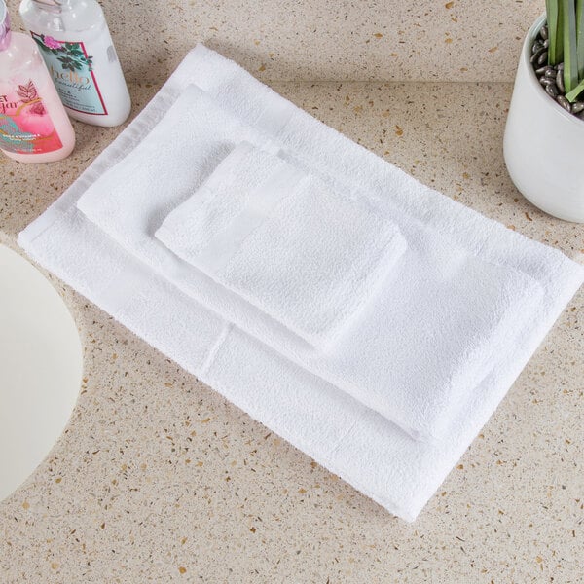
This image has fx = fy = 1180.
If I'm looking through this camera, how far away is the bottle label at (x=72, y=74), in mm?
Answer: about 994 millimetres
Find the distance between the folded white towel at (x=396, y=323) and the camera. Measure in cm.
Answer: about 90.1 centimetres
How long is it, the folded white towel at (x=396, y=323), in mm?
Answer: about 330 millimetres
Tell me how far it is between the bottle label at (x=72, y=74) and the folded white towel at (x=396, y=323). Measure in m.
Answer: about 0.348 metres
